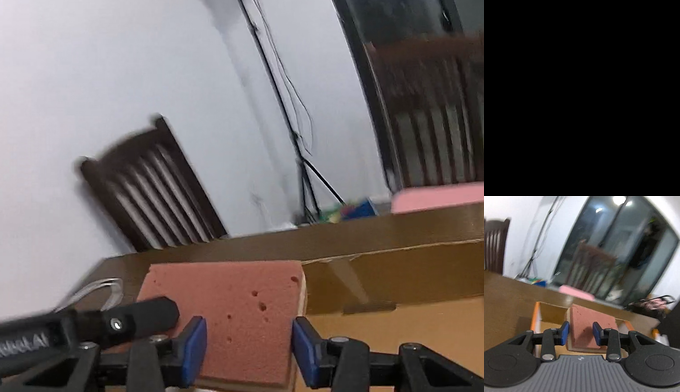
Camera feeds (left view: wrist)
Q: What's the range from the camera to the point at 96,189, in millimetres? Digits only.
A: 717
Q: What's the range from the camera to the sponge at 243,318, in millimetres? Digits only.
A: 146
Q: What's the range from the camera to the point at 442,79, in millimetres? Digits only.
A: 872
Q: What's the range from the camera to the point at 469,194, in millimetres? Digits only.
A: 829
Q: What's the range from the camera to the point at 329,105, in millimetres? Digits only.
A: 1651
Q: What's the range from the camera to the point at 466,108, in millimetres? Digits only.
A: 898
